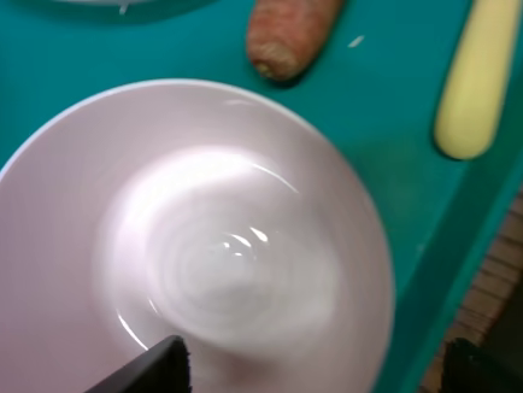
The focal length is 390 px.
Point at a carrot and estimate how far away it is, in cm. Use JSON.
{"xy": [289, 23], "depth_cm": 12.7}
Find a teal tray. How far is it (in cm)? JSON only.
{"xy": [30, 53], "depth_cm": 15.7}
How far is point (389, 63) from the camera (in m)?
0.15
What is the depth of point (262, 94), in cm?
15.5
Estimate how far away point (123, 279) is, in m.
0.14
